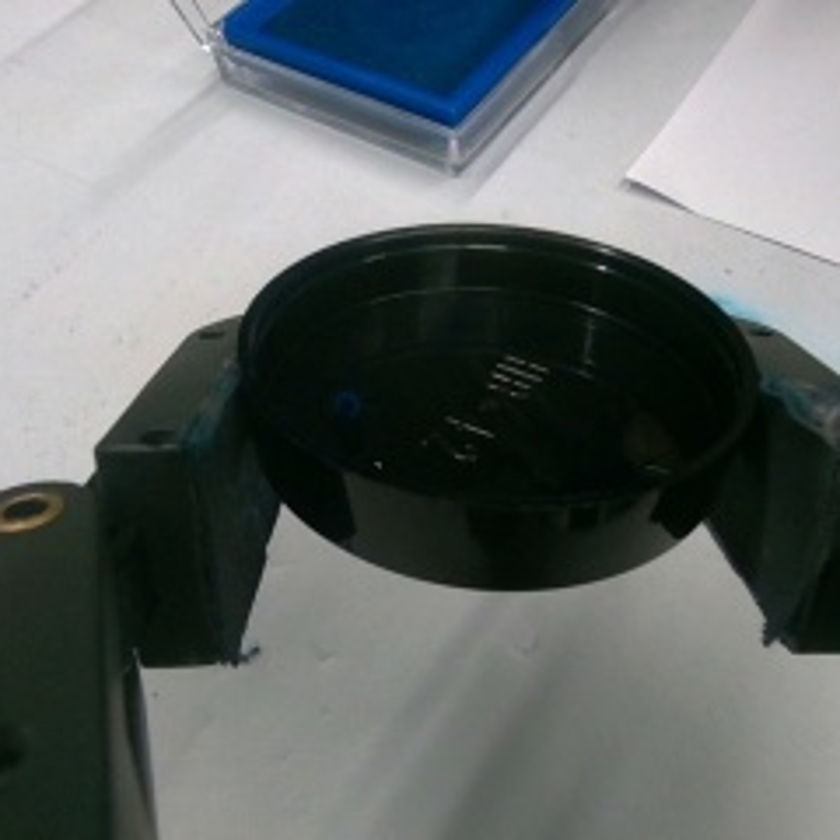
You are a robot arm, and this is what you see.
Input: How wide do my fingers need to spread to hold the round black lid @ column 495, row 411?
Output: about 5.9 cm
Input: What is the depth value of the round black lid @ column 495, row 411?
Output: about 10.5 cm
